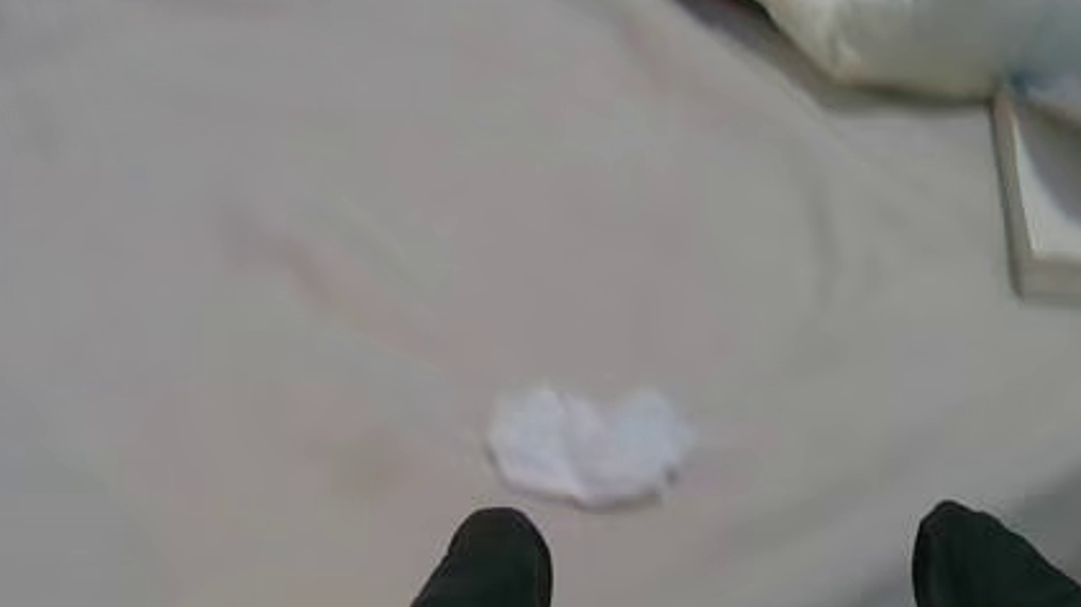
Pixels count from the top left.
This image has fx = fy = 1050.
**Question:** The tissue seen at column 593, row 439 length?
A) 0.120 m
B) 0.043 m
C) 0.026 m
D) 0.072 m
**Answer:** D

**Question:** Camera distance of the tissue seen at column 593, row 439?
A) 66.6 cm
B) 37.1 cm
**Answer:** B

